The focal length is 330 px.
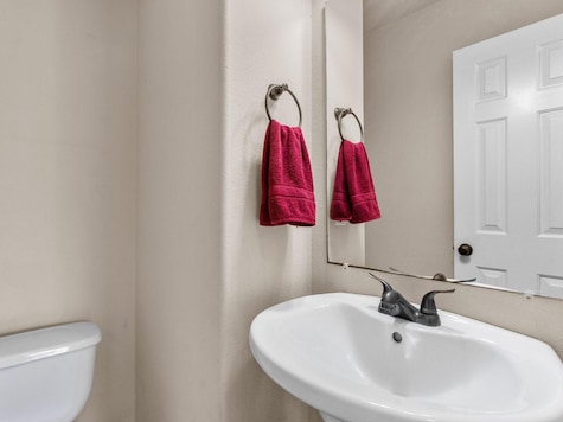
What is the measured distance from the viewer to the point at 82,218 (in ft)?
4.43

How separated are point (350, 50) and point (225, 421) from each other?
4.10 feet

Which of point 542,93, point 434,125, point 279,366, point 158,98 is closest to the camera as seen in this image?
point 279,366

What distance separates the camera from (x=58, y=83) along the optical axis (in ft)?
4.19

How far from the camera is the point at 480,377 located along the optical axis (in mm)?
736

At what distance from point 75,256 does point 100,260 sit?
0.34ft

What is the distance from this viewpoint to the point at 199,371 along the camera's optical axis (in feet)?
3.54

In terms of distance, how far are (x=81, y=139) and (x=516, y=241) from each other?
1.54 metres

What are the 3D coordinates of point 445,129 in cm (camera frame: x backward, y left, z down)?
(-95, -45, -23)

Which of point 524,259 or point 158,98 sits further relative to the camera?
point 158,98

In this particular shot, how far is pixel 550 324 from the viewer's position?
76 cm

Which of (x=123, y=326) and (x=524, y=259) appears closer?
(x=524, y=259)

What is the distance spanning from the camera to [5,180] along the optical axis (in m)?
1.16

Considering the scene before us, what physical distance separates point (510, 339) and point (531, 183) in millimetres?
352

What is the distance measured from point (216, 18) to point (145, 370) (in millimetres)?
1419

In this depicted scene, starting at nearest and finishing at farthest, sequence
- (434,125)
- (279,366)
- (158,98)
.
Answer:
(279,366), (434,125), (158,98)

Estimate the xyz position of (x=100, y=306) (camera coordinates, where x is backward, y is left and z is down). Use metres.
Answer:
(-1.40, 0.81, 0.42)

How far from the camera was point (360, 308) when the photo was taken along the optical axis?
0.95 meters

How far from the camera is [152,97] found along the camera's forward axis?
1.37 m

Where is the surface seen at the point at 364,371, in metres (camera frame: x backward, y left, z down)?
(-0.89, -0.21, 0.42)

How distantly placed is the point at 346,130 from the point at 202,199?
0.55m

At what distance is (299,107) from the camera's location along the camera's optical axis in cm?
110

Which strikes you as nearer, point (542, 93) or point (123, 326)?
point (542, 93)
